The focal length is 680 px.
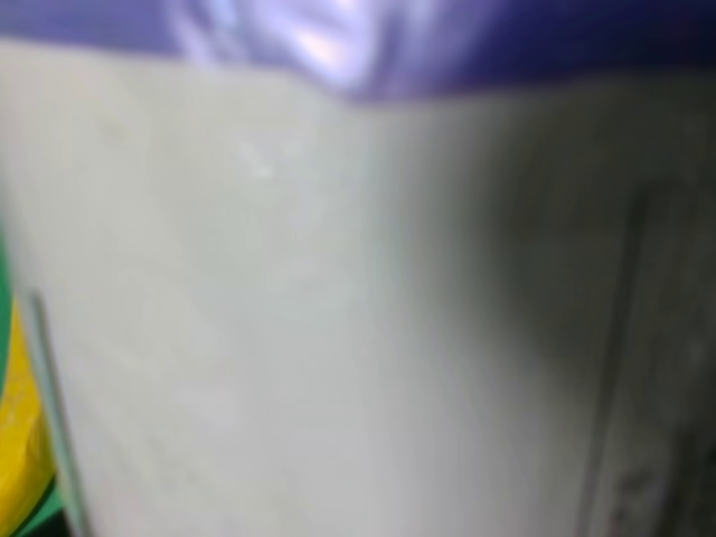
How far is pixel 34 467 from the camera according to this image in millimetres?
361

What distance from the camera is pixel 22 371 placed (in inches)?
15.05

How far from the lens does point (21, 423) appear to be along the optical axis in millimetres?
367
